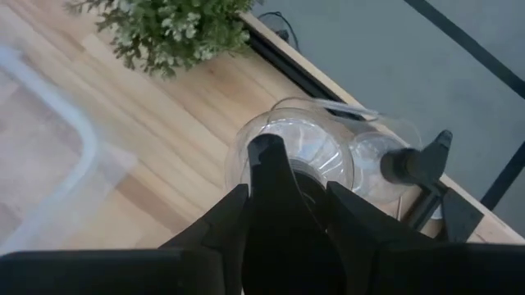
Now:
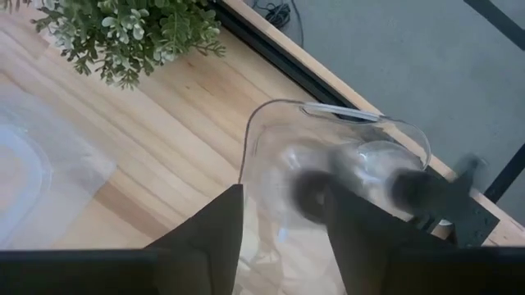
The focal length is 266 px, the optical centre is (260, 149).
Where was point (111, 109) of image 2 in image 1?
[136, 108]
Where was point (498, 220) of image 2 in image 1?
[482, 215]
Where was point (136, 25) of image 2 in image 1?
[190, 26]
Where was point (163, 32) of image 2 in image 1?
[208, 33]
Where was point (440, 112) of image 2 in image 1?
[428, 133]
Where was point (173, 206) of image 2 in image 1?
[189, 198]
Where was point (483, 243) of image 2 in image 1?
[470, 238]
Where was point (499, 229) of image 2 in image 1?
[484, 225]
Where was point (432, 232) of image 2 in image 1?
[425, 225]
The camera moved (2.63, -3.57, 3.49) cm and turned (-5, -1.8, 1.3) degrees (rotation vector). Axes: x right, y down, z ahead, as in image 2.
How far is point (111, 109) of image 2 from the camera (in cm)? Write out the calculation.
Match in image 1: (136, 108)
Lens distortion: small
With the camera's turn undone = (136, 108) rotated by (5, 1.8, -1.3) degrees = (143, 87)
Parallax in x = 143 - 111 = 32 px
Pixels from centre = 143 - 260 = -117 px
Depth = (focal length * move right - pixels from centre * move ahead) / parallax = (266 * 2.63 - (-117) * 3.49) / 32 = (699.58 - (-408.33)) / 32 = 1107.91 / 32 = 34.6 cm
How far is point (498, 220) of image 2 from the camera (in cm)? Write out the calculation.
Match in image 1: (482, 215)
Lens distortion: small
With the camera's turn undone = (482, 215) rotated by (5, 1.8, -1.3) degrees = (494, 187)
Parallax in y = 187 - 220 = -33 px
Pixels from centre = 187 - 149 = 38 px
Depth = (focal length * move down - pixels from centre * move ahead) / parallax = (266 * (-3.57) - 38 * 3.49) / (-33) = (-949.62 - 132.62) / (-33) = -1082.24 / (-33) = 32.8 cm
